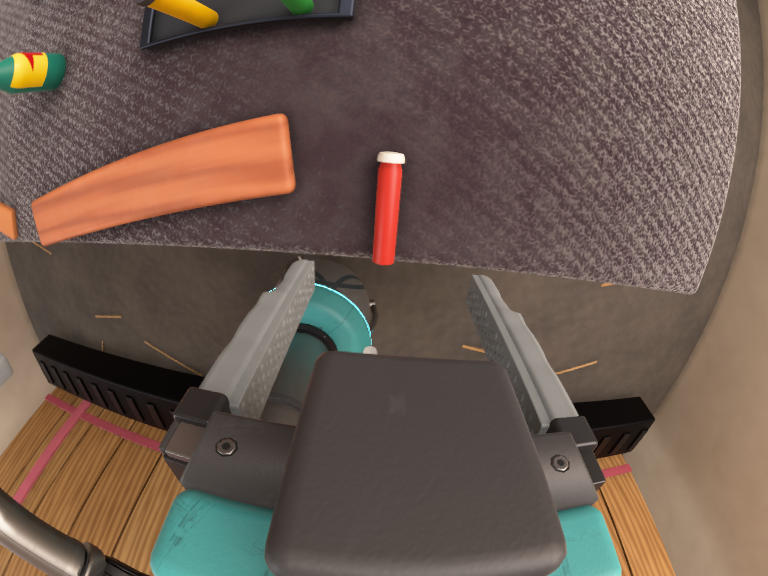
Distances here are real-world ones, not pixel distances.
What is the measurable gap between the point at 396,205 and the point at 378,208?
0.056 feet

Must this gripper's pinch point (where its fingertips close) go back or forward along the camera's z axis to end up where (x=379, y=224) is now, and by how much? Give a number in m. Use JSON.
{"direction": "forward", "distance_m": 0.134}

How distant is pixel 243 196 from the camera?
0.294 metres

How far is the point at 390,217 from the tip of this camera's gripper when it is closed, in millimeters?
143

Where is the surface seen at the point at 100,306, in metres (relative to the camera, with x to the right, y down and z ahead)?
(-1.577, 0.103, 1.326)

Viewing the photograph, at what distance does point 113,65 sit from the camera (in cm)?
22.9

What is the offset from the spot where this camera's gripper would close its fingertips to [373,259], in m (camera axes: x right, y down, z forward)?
(-0.015, -0.025, 0.155)

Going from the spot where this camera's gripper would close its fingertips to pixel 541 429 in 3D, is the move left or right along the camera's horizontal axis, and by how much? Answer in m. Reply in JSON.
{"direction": "right", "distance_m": 0.039}

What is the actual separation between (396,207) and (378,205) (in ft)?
0.055

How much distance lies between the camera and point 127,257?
119.1 cm

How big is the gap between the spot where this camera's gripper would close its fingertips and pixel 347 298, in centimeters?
80.0

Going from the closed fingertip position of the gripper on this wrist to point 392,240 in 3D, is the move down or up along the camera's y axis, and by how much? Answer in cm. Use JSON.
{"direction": "up", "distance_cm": 4.2}

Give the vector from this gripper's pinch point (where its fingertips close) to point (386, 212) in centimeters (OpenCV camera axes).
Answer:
(-0.2, -6.6, 12.6)

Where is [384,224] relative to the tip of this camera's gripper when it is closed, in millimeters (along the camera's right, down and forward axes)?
(-4, -56, 132)

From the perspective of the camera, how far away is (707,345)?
4.122 ft

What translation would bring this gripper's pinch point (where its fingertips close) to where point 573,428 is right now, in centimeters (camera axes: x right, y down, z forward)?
(4.7, 4.1, -9.6)

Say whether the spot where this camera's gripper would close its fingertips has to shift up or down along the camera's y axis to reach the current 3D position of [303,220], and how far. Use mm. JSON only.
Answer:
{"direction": "up", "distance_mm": 66}

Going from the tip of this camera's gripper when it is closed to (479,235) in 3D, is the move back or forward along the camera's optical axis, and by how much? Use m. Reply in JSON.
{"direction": "forward", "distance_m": 0.157}

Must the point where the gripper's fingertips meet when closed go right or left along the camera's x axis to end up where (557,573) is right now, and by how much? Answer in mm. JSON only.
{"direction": "right", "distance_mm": 23}

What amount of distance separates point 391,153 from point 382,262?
10.5 cm
